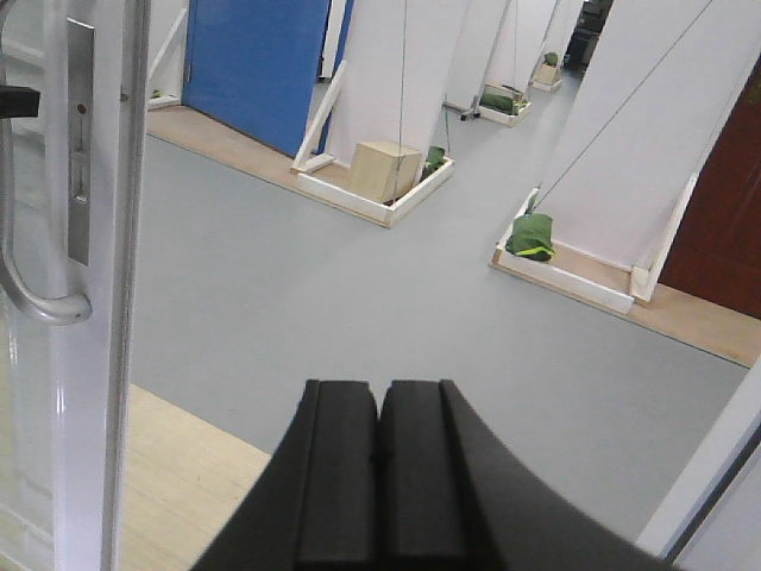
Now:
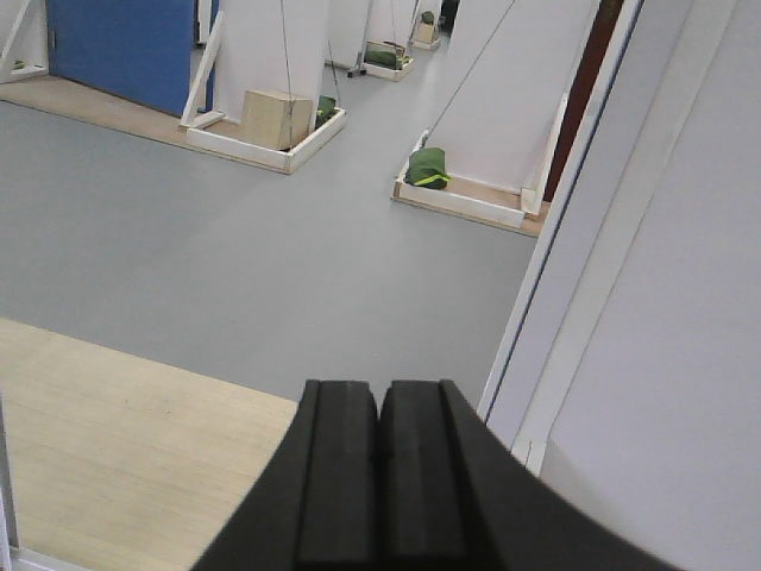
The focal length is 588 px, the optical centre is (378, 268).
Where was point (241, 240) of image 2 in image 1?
[333, 301]
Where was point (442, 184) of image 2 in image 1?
[546, 257]
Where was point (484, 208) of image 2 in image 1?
[589, 288]
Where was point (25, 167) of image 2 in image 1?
[146, 201]
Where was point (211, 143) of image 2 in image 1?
[318, 190]
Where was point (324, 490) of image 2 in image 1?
on the gripper
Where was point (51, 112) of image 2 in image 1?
[177, 144]
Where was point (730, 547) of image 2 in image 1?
out of view
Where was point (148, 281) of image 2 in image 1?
[238, 339]
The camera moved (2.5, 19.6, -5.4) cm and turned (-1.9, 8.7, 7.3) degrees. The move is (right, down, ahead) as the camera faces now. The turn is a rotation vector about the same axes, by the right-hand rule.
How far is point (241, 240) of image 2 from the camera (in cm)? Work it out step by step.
In image 1: (333, 301)
Lens distortion: small
Corrected for the turn = (333, 301) rotated by (1.9, -8.7, -7.3) degrees = (245, 293)
Parallax in y = 293 − 240 = 53 px
Pixels from centre = 293 − 268 = 25 px
Depth = (focal length × move down − pixels from centre × move ahead) ÷ parallax = (588 × 19.6 − 25 × (-5.4)) ÷ 53 = (11524.8 − (-135)) ÷ 53 = 11659.8 ÷ 53 = 220.0 cm
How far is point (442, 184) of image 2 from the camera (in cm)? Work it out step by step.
In image 1: (546, 257)
Lens distortion: small
Corrected for the turn = (546, 257) rotated by (1.9, -8.7, -7.3) degrees = (449, 223)
Parallax in y = 223 − 184 = 39 px
Pixels from centre = 223 − 268 = -45 px
Depth = (focal length × move down − pixels from centre × move ahead) ÷ parallax = (588 × 19.6 − (-45) × (-5.4)) ÷ 39 = (11524.8 − 243) ÷ 39 = 11281.8 ÷ 39 = 289.3 cm
